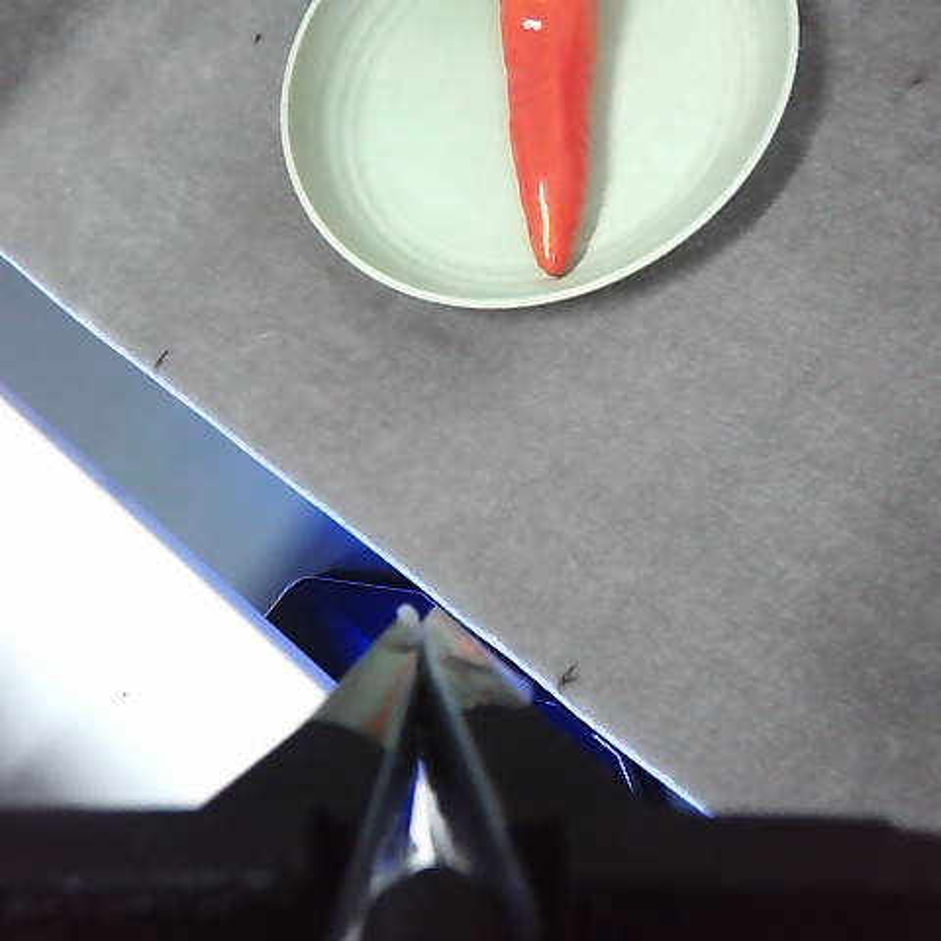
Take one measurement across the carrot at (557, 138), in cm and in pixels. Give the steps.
Real size ≈ 2.9 cm
Opposite edges: (510, 138), (587, 138)
Size in pixels = 587 − 510 = 77 px
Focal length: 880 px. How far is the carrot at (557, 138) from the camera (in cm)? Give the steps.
Distance = focal length × real size / size in pixels = 880 × 2.9 / 77 = 33.1 cm
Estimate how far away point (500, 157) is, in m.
0.360
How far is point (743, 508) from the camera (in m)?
0.303
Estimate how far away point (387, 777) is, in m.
0.095
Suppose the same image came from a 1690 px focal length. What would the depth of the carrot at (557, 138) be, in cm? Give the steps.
Distance = focal length × real size / size in pixels = 1690 × 2.9 / 77 = 63.6 cm
